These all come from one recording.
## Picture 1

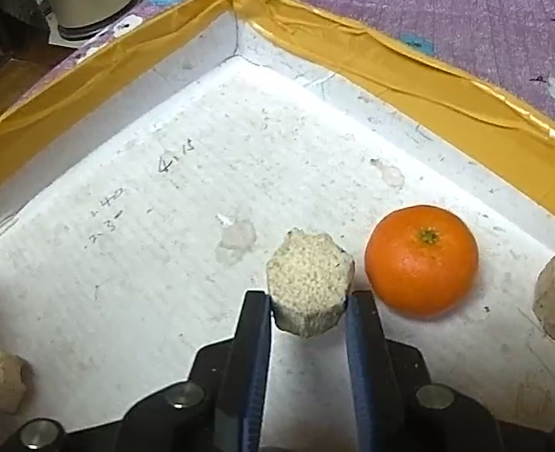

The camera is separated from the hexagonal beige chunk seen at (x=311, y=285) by 0.120m.
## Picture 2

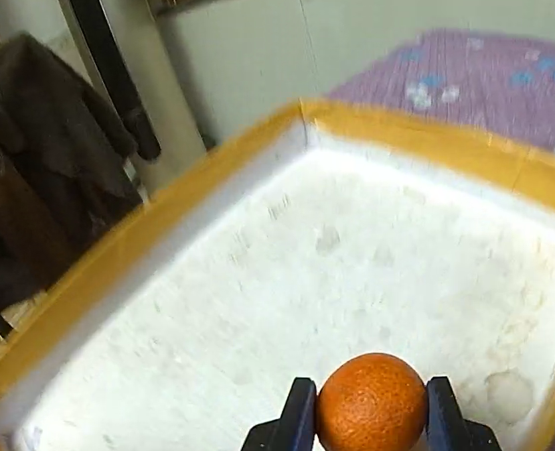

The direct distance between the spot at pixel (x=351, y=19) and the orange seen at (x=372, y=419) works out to 1.352m.
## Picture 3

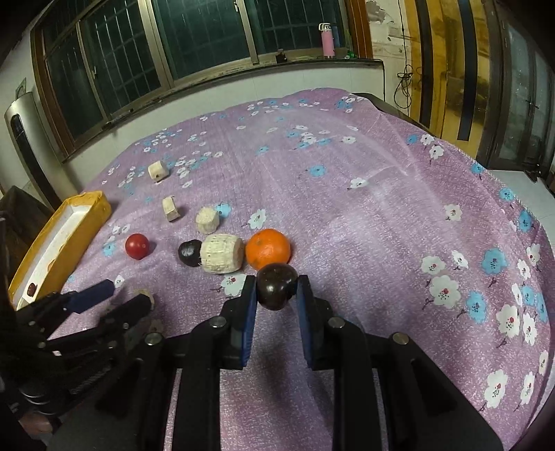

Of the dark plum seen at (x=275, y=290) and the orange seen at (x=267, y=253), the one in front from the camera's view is the dark plum.
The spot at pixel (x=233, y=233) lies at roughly 0.203m from the camera.
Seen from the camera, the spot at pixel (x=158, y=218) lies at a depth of 0.246m.
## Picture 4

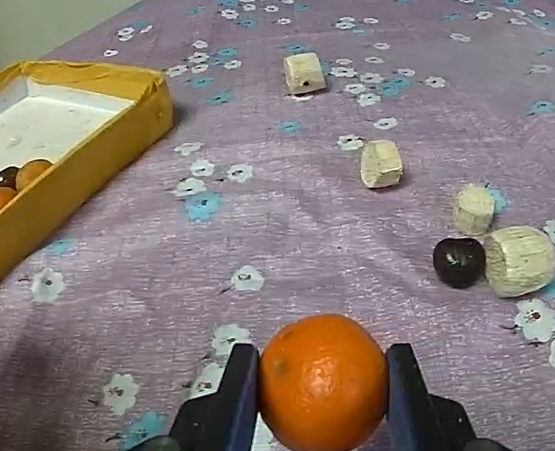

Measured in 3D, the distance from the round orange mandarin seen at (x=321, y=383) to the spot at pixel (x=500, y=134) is 0.278m.
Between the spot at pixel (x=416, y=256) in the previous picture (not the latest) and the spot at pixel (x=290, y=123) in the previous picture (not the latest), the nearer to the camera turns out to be the spot at pixel (x=416, y=256) in the previous picture (not the latest).
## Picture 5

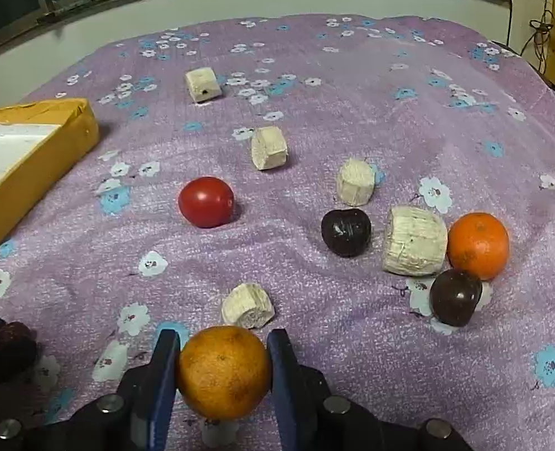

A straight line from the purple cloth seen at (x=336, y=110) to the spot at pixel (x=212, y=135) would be 0.108m long.
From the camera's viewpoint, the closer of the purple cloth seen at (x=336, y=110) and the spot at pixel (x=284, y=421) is the spot at pixel (x=284, y=421).
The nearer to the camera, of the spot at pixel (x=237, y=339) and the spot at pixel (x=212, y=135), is the spot at pixel (x=237, y=339).
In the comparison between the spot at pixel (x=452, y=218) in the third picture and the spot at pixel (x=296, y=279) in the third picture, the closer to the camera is the spot at pixel (x=296, y=279) in the third picture.
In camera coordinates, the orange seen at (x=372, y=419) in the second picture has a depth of 0.098m.
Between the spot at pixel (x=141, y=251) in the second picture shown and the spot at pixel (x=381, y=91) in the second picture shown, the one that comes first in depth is the spot at pixel (x=141, y=251) in the second picture shown.
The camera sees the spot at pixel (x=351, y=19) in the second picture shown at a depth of 1.221m.
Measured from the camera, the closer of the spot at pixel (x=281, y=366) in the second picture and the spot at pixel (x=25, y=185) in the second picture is the spot at pixel (x=281, y=366) in the second picture.
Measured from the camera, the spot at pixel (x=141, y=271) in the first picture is 0.163m away.
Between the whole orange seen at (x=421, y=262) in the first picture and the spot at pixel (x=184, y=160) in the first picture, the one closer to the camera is the whole orange seen at (x=421, y=262) in the first picture.
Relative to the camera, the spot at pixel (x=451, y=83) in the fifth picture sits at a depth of 0.316m.
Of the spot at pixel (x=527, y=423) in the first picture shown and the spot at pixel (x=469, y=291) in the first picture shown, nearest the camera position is the spot at pixel (x=527, y=423) in the first picture shown.
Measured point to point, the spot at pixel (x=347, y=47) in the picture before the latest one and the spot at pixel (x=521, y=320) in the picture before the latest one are 0.351m apart.
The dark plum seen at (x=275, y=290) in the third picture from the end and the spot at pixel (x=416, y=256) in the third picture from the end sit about 0.110m from each other.
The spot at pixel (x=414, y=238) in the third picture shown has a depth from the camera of 0.144m.
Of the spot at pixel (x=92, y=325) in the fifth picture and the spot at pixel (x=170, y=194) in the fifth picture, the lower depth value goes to the spot at pixel (x=92, y=325) in the fifth picture.
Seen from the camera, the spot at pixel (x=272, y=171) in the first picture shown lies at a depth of 0.181m.
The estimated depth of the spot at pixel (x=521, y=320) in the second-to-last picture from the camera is 0.200m.
